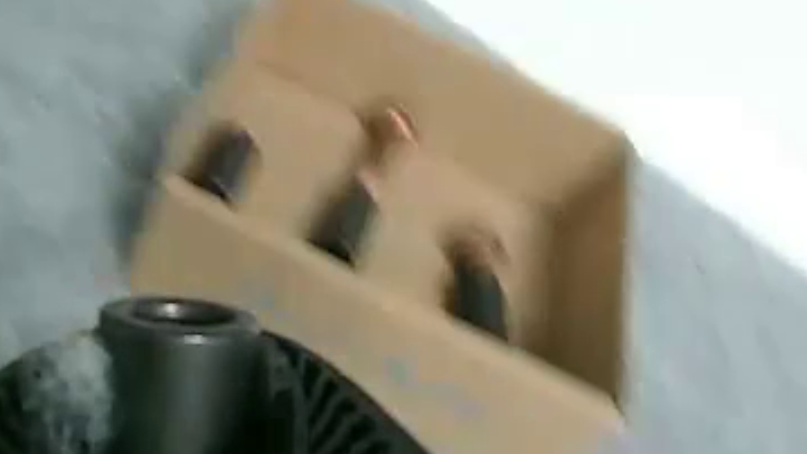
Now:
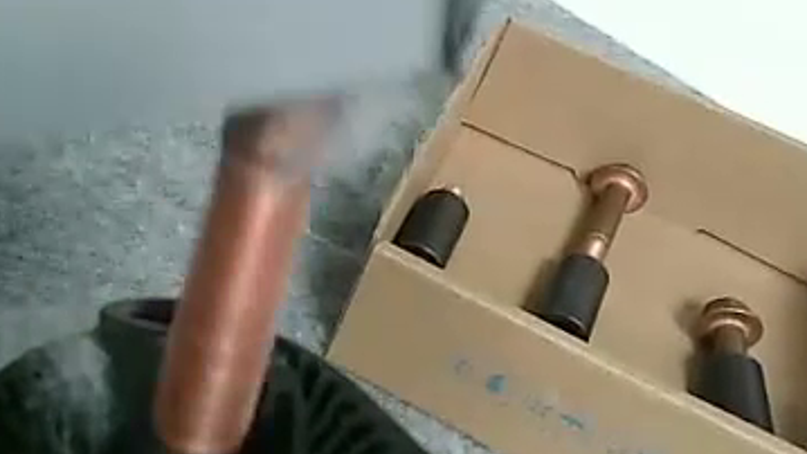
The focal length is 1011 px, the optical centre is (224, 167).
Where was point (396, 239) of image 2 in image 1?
[184, 171]
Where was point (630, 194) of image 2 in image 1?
[401, 129]
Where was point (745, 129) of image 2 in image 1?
[498, 76]
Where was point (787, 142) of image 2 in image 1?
[533, 89]
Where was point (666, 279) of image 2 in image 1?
[428, 205]
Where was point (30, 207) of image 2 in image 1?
out of view
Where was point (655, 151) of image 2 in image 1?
[425, 93]
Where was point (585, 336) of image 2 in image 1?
[355, 261]
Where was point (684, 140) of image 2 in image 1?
[449, 85]
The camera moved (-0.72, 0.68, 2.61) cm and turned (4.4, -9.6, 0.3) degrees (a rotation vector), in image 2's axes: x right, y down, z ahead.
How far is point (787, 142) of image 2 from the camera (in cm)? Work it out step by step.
In image 1: (533, 89)
Lens distortion: small
With the camera's turn undone = (533, 89) rotated by (-4.4, 9.6, -0.3) degrees = (729, 162)
Parallax in x = 729 - 787 = -58 px
Pixels from centre = 729 - 224 = 505 px
Depth = (focal length × move right - pixels from centre × move ahead) / parallax = (1011 × (-0.72) - 505 × 2.61) / (-58) = (-727.92 - 1318.05) / (-58) = -2045.97 / (-58) = 35.3 cm
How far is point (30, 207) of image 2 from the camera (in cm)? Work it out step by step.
In image 1: out of view, so can't triangulate
Depth ≈ 32.7 cm
